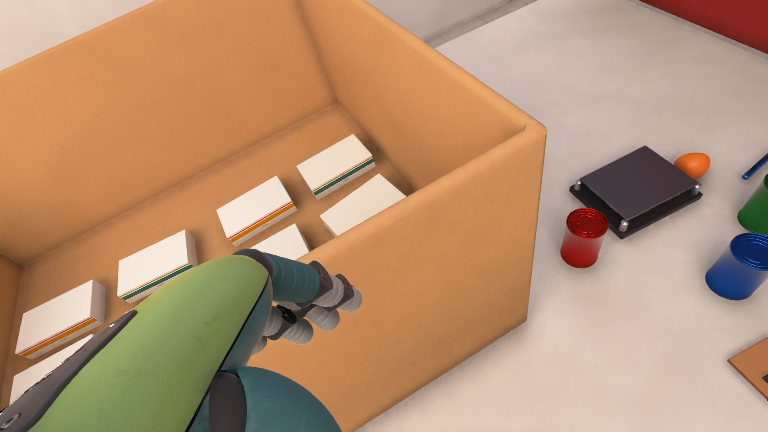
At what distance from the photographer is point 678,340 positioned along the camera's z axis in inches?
23.61

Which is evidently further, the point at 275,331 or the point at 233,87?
the point at 233,87

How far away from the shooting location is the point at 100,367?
7.8 cm

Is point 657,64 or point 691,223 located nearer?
point 691,223

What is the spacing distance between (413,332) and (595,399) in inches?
12.24

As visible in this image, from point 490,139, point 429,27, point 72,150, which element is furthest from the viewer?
point 429,27

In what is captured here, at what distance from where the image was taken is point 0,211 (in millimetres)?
919

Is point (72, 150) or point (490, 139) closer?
point (490, 139)

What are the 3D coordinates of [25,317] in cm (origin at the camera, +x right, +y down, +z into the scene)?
(-77.2, 21.9, 86.1)

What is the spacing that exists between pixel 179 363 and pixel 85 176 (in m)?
1.108

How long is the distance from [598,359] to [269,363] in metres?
0.498

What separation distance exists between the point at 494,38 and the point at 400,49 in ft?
2.625

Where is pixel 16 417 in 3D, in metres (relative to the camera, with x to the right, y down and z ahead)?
(-0.063, 0.035, 0.069)

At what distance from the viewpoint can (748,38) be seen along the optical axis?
3.044 ft

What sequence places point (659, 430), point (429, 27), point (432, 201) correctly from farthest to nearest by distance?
point (429, 27) → point (659, 430) → point (432, 201)

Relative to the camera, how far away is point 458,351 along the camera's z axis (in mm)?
606

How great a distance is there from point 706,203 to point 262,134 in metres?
1.009

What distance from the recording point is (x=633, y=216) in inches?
27.24

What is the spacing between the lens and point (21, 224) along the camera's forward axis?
959 millimetres

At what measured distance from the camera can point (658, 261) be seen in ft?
2.224

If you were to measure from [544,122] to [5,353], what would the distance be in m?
1.291

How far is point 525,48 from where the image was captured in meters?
1.126

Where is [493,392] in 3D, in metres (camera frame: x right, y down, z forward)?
(0.168, 0.271, 0.615)
